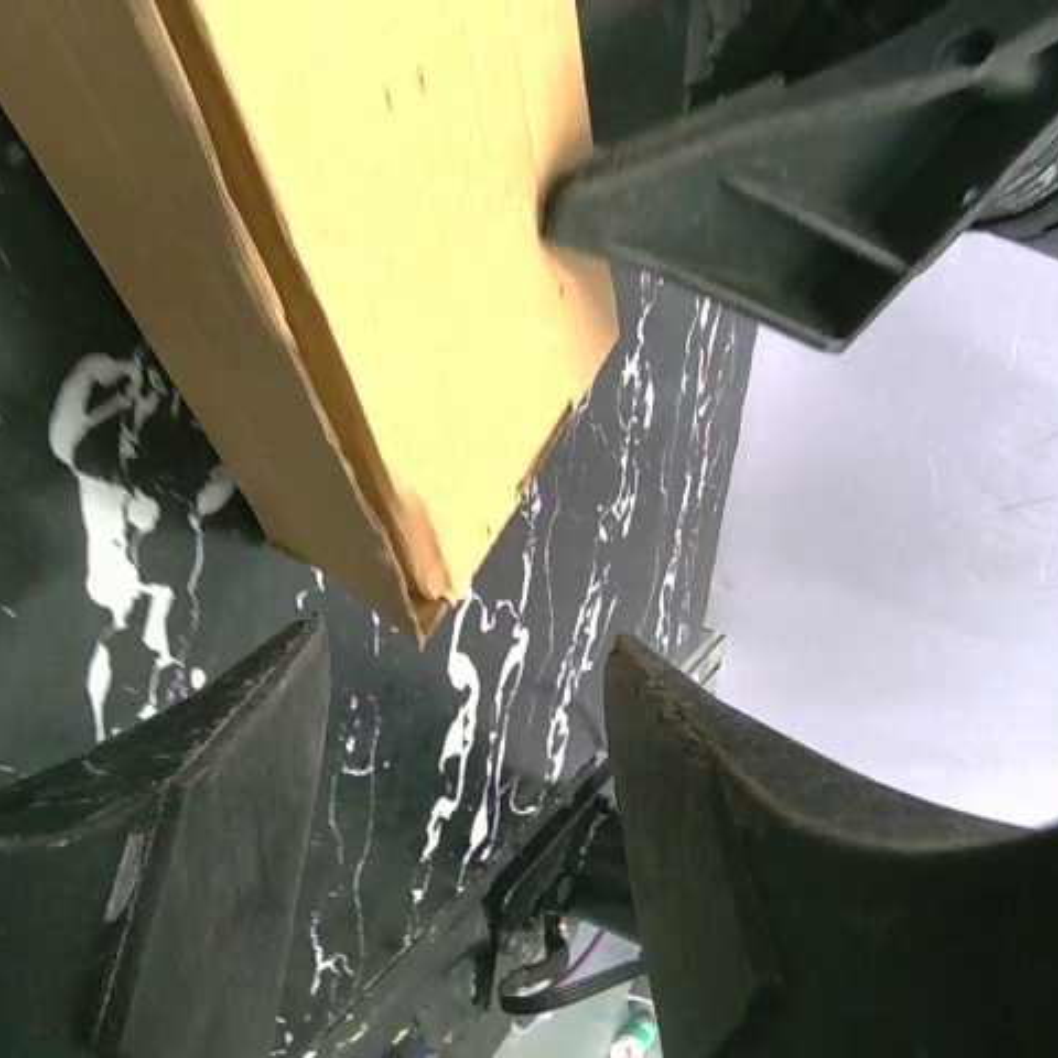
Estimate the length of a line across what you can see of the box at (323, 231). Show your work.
Real span ≈ 9.9 cm
Opposite edges: (147, 340), (581, 73)
Span in the image = √((581 - 147)² + (340 - 73)²) = 510 px
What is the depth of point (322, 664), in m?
0.140
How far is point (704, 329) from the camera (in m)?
0.482
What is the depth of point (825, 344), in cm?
20.1
